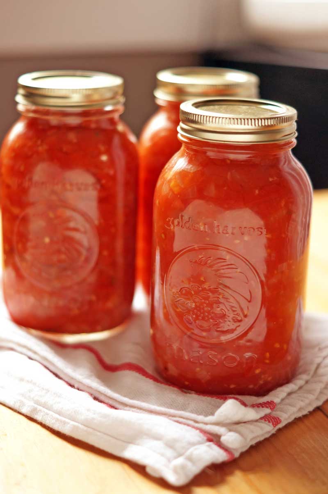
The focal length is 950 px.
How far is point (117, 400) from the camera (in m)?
0.592
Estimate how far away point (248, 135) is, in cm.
56.0
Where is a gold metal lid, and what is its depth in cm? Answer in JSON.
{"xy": [237, 120], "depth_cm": 55.6}
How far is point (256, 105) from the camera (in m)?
0.617
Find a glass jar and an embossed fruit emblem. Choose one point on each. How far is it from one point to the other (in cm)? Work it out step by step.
Glass jar: pixel (230, 249), depth ≈ 57.3 cm
Embossed fruit emblem: pixel (212, 293), depth ≈ 58.3 cm
Gap across the image ≈ 2.9 cm
Depth gap = 58.3 − 57.3 = 1.0 cm
Distance = √(gap across the image² + depth gap²) = √(2.9² + 1.0²) = 3.1 cm
